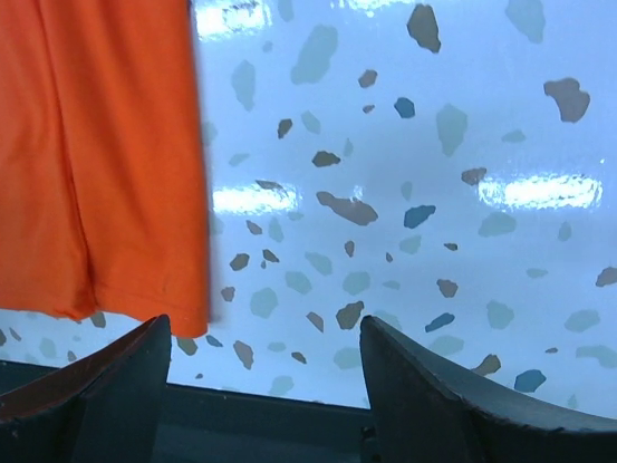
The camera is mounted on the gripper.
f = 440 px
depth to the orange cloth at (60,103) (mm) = 229
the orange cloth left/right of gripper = left
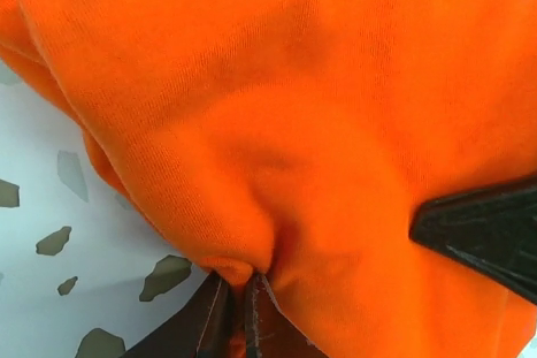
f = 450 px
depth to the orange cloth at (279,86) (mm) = 109
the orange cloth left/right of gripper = right
